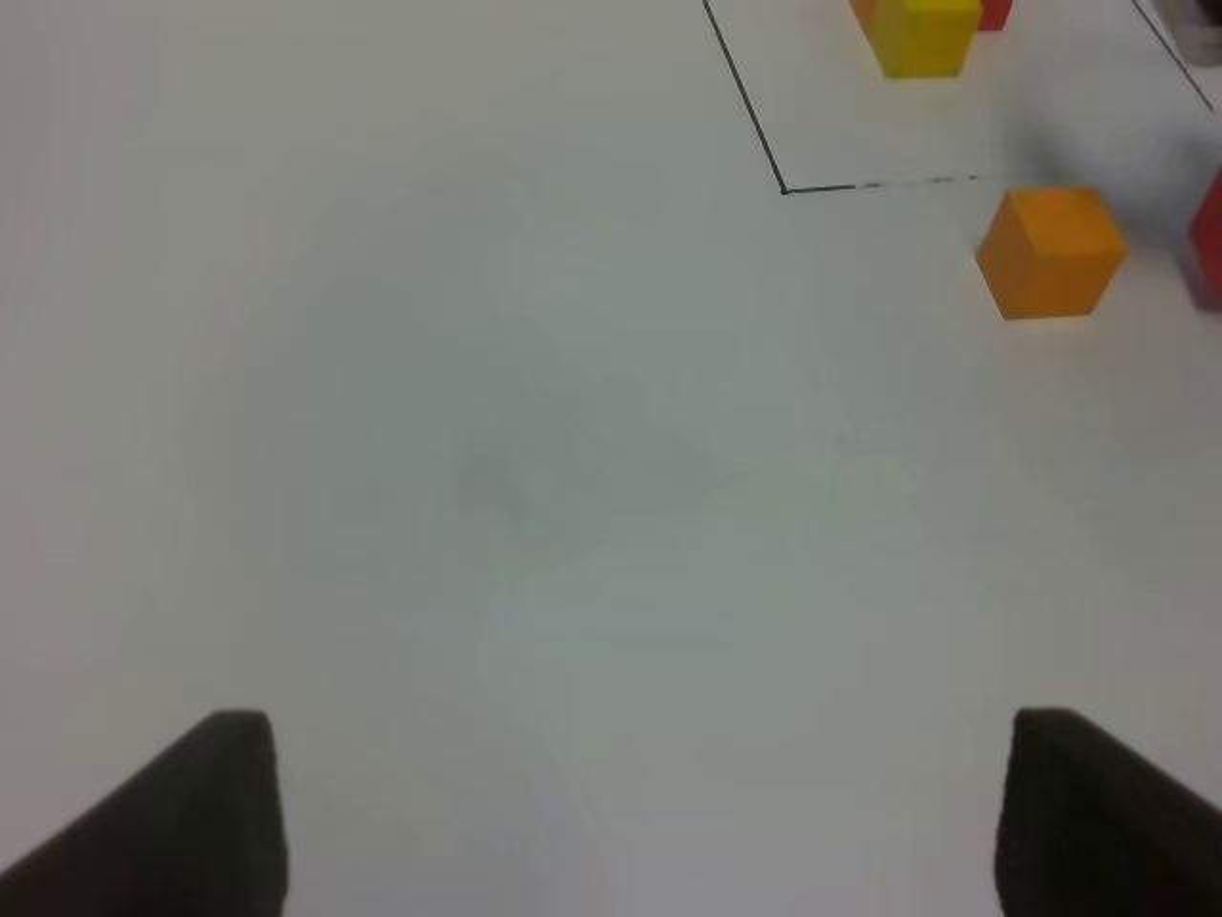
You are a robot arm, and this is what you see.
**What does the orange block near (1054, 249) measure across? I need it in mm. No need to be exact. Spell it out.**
sixty millimetres

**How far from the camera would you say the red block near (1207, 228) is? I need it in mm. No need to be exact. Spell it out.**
five hundred one millimetres

